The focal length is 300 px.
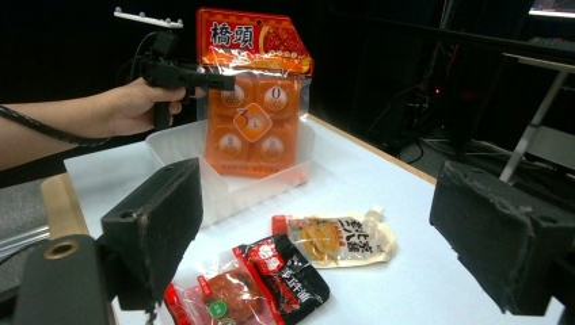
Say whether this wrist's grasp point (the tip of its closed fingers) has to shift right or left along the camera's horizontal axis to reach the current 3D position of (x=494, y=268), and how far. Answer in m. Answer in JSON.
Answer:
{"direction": "right", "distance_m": 0.041}

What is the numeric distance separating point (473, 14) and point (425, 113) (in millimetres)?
608

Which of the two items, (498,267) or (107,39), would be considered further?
(107,39)

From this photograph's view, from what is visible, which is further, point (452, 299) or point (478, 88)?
point (478, 88)

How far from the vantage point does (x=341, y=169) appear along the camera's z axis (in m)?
0.549

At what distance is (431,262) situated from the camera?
379 millimetres

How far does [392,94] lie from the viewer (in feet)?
5.316

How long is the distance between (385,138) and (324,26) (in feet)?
2.431

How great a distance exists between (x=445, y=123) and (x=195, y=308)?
2.171m

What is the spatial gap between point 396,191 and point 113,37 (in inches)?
42.69

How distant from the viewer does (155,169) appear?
0.513m

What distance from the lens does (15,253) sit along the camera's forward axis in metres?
1.077

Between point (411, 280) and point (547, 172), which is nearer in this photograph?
point (411, 280)

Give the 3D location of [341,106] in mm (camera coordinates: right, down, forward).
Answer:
(316, -325, 1718)

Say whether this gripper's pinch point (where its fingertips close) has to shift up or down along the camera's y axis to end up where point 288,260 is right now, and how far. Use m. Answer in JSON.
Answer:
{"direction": "down", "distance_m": 0.110}

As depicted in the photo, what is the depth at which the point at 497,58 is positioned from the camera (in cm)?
144.6

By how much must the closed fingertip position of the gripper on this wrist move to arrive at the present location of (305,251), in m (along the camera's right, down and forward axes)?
(0.015, 0.104, 0.253)

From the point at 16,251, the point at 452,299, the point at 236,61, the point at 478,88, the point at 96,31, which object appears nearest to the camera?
the point at 452,299

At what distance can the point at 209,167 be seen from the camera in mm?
413

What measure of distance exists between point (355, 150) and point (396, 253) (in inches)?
10.49

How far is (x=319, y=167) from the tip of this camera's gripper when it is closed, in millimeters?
442

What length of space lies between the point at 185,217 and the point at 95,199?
0.443 meters

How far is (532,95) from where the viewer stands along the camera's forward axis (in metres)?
1.648

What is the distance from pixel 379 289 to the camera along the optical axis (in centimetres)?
34.1

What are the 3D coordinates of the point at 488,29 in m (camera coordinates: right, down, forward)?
(1.078, -0.710, 1.560)

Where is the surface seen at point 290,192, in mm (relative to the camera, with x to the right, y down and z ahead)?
(7, 51, 482)

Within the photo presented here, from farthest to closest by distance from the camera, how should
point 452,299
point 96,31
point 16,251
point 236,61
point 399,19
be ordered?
point 399,19 > point 16,251 > point 96,31 > point 236,61 > point 452,299
